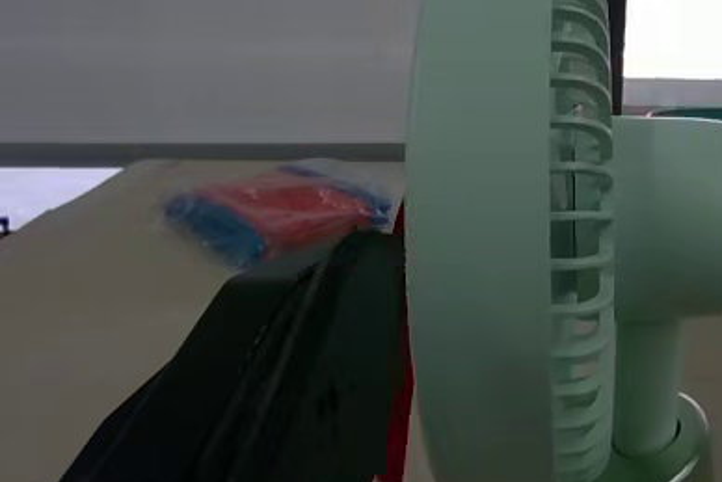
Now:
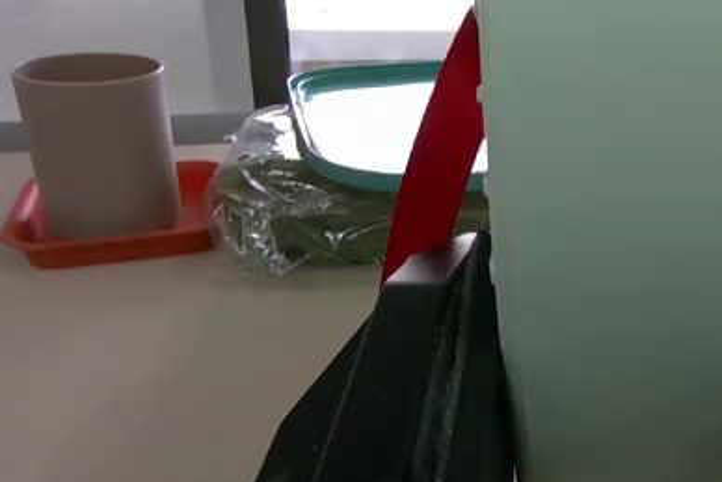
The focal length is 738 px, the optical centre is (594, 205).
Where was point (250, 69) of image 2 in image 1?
hidden
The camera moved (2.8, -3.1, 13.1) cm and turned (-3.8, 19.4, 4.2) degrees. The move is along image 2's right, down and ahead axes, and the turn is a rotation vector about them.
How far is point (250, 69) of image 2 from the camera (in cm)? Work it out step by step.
Match in image 1: hidden, so can't triangulate
Estimated depth ≈ 66.5 cm
